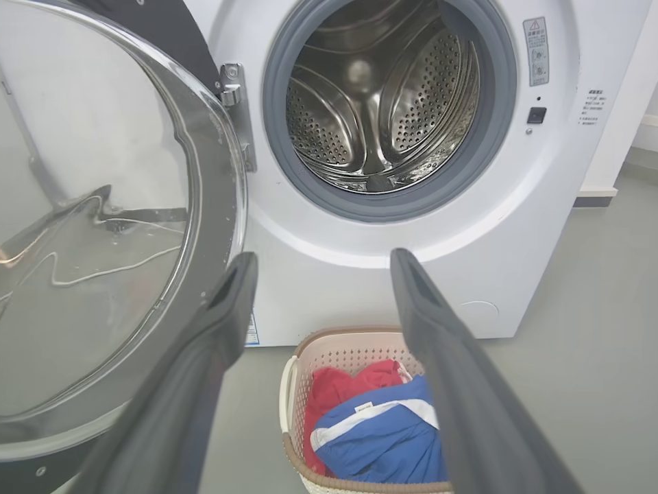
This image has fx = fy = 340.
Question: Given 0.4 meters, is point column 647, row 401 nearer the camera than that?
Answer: No

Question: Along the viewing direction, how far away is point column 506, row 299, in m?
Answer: Point column 506, row 299 sits about 0.622 meters away.

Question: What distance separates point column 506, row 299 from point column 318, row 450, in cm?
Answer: That's roughly 42.4 centimeters.

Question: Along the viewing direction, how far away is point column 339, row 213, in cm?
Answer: Depth: 52.9 centimeters.

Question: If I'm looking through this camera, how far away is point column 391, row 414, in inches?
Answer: I'd say 18.5 inches.

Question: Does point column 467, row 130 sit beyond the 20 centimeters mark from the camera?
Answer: Yes

